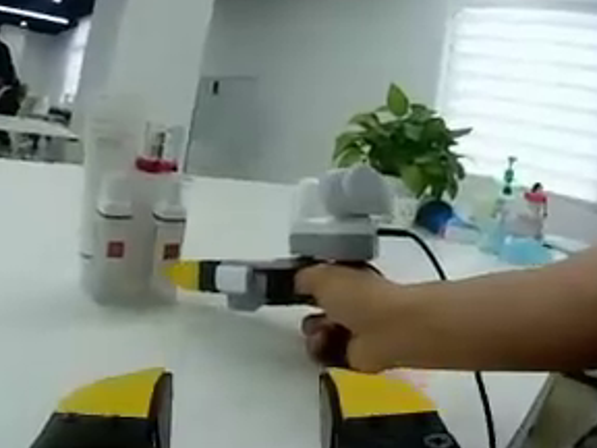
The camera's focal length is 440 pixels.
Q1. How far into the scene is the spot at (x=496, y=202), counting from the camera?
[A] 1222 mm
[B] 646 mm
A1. [A]

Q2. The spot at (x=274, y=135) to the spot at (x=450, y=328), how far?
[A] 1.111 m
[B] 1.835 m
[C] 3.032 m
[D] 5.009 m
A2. [C]

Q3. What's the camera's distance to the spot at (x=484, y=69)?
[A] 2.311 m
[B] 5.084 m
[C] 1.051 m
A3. [A]

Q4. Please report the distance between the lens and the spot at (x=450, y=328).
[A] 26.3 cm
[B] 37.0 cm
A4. [A]

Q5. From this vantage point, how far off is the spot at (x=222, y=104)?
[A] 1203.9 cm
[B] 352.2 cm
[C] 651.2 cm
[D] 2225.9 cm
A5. [B]

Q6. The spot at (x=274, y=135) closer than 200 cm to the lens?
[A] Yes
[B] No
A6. [B]

